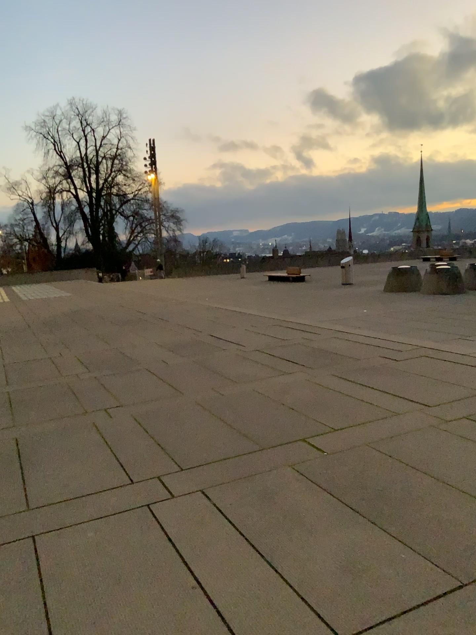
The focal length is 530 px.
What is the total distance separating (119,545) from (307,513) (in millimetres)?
1177

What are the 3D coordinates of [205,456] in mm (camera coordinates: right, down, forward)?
(-258, 1208, 4371)

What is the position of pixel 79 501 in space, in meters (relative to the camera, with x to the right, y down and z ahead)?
(-1.11, 1.34, 3.72)

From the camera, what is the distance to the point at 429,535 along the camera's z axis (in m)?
3.03

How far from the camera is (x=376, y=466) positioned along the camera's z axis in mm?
3959

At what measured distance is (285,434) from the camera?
4.75 meters

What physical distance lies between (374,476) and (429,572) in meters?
1.10

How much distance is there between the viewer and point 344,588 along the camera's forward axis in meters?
2.63

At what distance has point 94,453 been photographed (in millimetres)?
4539

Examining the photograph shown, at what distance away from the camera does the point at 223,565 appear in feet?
9.45

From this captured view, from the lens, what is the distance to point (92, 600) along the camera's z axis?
2662 mm

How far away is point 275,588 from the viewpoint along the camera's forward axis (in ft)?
8.75

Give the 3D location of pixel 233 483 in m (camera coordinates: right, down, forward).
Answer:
(-0.03, 1.26, 3.85)

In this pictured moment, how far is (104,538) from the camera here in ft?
10.6
